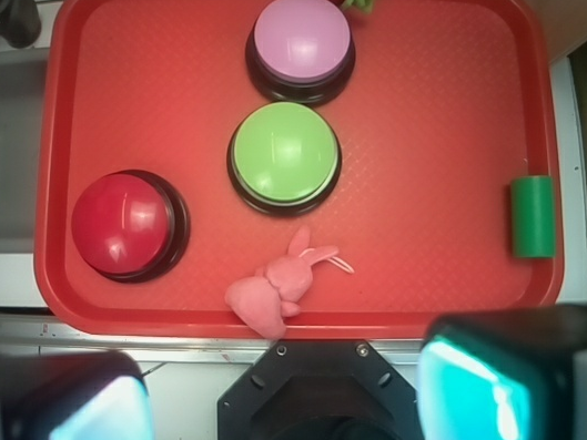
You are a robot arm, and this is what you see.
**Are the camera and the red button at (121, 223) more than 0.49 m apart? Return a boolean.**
False

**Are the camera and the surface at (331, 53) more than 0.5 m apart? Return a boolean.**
False

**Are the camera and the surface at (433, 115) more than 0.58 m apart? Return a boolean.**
False

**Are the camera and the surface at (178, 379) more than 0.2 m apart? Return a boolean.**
True

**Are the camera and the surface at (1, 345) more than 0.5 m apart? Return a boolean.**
False

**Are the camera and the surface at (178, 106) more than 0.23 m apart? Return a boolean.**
True

